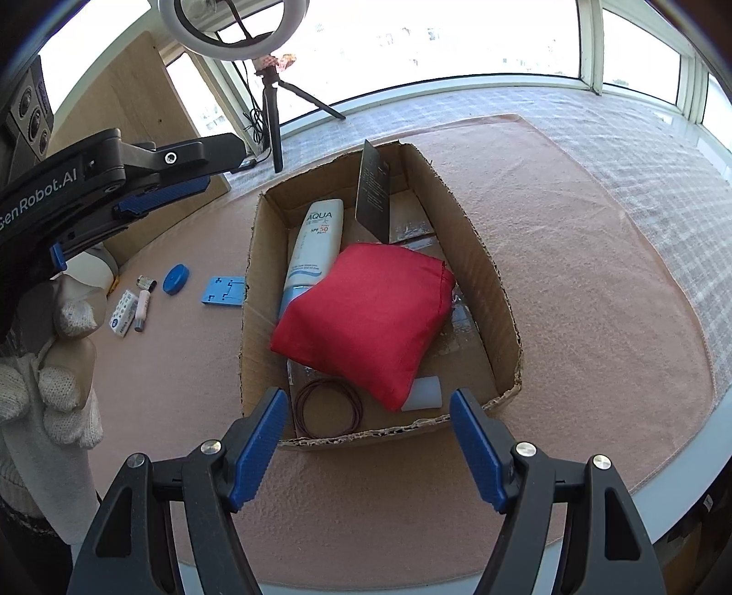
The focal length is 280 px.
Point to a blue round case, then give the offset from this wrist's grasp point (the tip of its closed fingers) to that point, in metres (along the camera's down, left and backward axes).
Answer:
[176, 279], offset (-0.092, 0.275, -0.208)

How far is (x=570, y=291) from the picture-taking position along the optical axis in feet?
0.643

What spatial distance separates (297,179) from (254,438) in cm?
26.7

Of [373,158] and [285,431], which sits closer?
[285,431]

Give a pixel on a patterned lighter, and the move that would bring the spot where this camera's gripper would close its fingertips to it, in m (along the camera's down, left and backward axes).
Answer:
(147, 283), offset (-0.096, 0.379, -0.245)

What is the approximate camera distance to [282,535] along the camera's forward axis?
0.546 ft

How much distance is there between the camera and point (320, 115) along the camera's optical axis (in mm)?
476

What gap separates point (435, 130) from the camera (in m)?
0.360

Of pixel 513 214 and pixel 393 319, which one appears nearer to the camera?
pixel 393 319

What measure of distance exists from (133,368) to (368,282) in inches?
14.87

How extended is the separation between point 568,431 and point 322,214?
28.5 cm

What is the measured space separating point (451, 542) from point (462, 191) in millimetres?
327

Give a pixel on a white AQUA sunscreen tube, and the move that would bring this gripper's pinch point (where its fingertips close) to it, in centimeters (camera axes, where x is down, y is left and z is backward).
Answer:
(315, 238), offset (-10.9, 4.9, -11.9)

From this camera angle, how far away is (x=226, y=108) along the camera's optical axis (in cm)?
38.5

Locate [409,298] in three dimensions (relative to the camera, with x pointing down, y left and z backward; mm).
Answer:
(-12, -26, -177)

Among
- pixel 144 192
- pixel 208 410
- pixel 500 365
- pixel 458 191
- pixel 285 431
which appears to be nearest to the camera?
pixel 144 192

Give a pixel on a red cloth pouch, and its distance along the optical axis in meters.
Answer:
[366,316], 0.170 meters

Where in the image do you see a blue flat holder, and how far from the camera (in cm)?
(223, 291), 29.9 cm

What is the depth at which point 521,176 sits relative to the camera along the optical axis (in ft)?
0.886

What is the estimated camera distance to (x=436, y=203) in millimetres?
228

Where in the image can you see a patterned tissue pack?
(122,313)

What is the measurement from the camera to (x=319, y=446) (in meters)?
0.144

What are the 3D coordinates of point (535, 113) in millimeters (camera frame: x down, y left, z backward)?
(-375, -309, -345)
